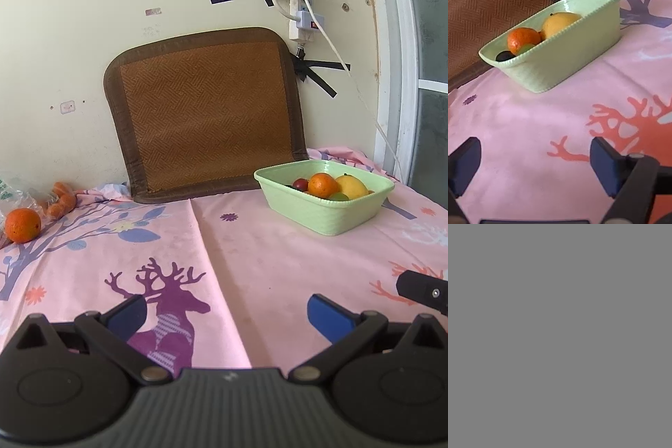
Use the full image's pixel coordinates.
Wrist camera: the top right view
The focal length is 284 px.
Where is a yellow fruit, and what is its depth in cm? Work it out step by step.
Position in the image: (560, 24)
Edge pixels: (541, 32), (571, 12)
Apparent size = sqrt((571 - 541)^2 + (32 - 12)^2) = 36 px
Actual size ≈ 4.3 cm
Depth = focal length * actual size / apparent size = 284 * 4.3 / 36 = 33.9 cm
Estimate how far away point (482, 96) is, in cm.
40.2
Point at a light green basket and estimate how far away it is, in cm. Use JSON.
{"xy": [578, 49], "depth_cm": 30.3}
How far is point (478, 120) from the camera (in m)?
0.34
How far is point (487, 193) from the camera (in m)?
0.21
